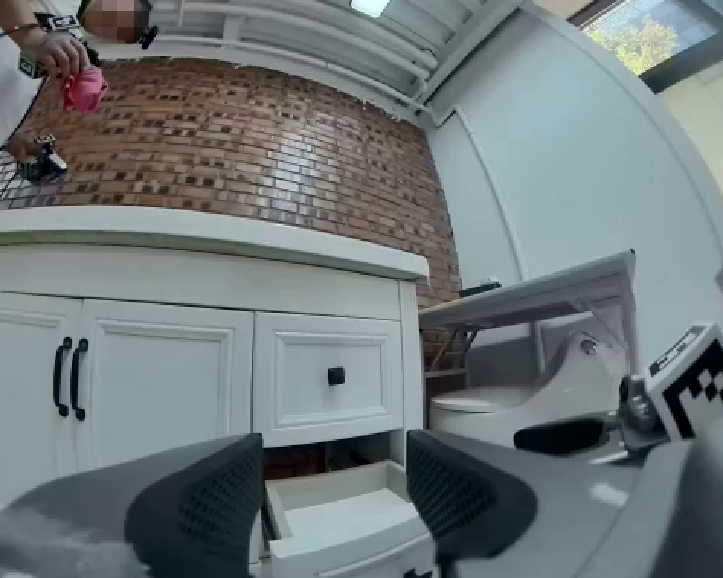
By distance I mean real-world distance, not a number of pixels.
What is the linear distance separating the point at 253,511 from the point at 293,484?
0.334 m

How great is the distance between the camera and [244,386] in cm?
30.5

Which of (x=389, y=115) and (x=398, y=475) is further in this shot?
(x=389, y=115)

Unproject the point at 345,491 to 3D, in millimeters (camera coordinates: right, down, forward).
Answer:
(-17, 365, 325)

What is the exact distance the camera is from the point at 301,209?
3.045 feet

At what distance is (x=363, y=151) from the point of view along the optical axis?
1196 mm

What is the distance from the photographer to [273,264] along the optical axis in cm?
38.2

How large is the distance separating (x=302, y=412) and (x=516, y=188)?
133.6 centimetres

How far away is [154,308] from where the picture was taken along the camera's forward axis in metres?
0.268

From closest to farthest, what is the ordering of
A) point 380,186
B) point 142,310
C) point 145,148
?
1. point 142,310
2. point 145,148
3. point 380,186

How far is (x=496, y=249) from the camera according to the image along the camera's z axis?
1.116 m

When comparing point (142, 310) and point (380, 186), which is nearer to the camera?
point (142, 310)

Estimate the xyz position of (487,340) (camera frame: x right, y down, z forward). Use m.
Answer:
(0.612, 0.238, 1.047)

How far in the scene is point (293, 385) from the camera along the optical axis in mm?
344

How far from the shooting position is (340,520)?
0.989 feet

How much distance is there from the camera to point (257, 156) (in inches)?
35.41

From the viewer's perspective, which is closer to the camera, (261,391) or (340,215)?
(261,391)

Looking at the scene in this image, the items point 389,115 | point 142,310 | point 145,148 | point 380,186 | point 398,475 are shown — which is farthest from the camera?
point 389,115

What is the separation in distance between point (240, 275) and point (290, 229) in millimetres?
115

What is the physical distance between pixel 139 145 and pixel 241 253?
38.89 inches

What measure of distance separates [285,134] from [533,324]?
4.694 ft

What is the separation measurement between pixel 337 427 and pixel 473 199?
1331 millimetres

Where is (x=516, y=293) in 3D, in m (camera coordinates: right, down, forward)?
(0.377, 0.005, 0.521)
